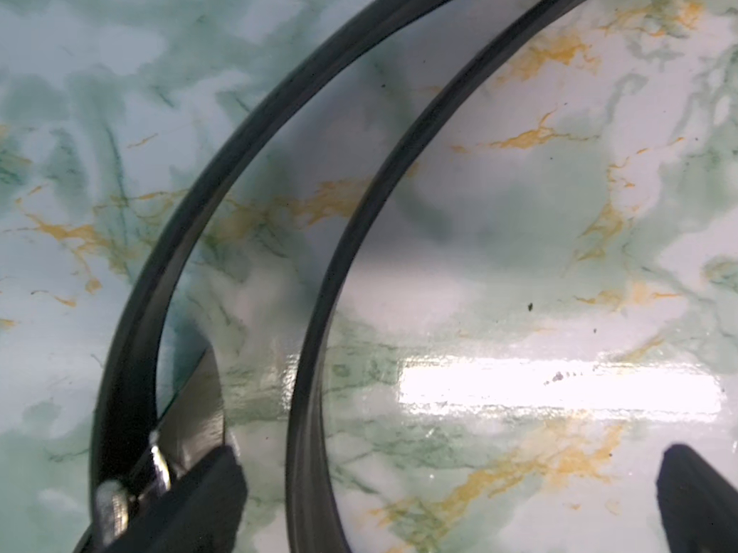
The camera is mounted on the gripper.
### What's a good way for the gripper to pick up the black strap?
Pinch it gently across its thin side.

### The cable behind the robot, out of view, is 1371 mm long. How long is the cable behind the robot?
1371 mm

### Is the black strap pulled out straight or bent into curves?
The black strap is bent into curves.

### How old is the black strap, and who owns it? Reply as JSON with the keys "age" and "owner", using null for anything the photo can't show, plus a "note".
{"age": null, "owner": null, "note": "The photo can't show the strap's age or owner."}

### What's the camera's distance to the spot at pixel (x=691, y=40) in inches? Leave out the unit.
4.7

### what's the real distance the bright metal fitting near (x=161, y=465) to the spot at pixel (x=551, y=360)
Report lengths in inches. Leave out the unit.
4.3

